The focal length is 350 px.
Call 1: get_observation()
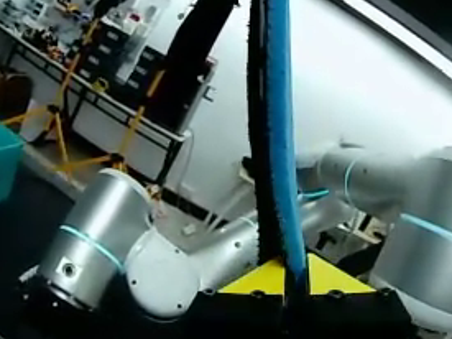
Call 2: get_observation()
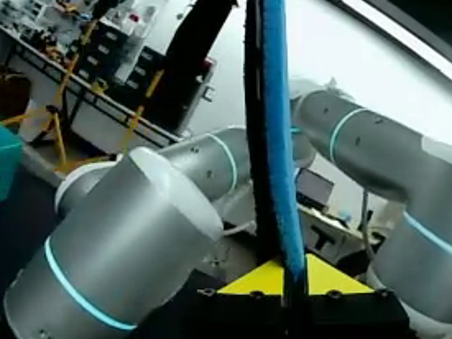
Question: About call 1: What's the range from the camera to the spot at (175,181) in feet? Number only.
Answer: 10.8

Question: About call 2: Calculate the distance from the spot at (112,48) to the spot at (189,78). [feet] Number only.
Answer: 2.7

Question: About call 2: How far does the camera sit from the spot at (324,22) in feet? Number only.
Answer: 9.9

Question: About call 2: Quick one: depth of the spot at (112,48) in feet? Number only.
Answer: 9.0

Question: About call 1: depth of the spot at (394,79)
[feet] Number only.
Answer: 10.1

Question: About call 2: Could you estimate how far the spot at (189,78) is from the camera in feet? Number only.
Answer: 8.3

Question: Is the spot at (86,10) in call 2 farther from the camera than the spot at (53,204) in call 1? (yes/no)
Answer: yes

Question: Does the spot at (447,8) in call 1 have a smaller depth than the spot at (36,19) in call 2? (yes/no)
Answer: yes

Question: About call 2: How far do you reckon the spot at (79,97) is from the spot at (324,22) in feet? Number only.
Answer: 8.2

